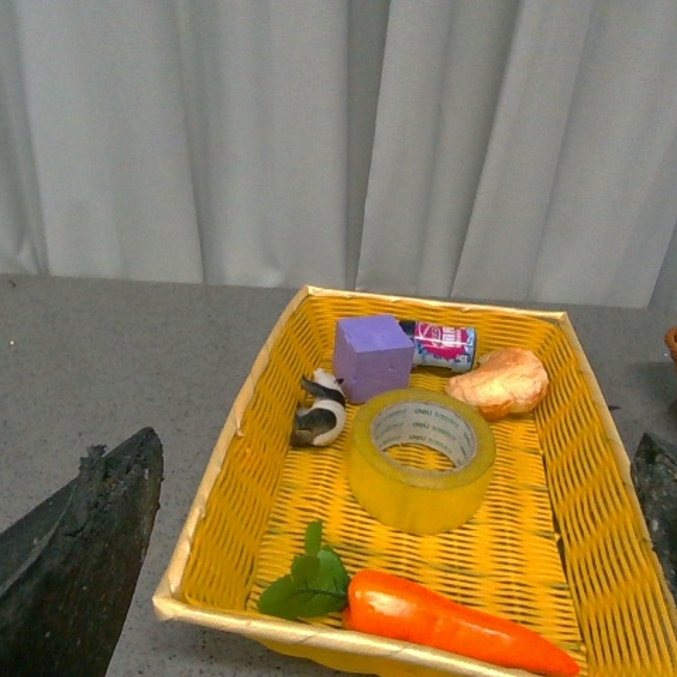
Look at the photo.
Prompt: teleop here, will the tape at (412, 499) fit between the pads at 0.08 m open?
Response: no

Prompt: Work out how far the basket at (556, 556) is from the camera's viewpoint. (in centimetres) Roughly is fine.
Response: Somewhere near 40 cm.

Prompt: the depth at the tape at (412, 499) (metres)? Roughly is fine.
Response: Roughly 0.40 m from the viewpoint.

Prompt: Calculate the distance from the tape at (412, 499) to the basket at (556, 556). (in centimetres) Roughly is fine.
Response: Close to 11 cm.

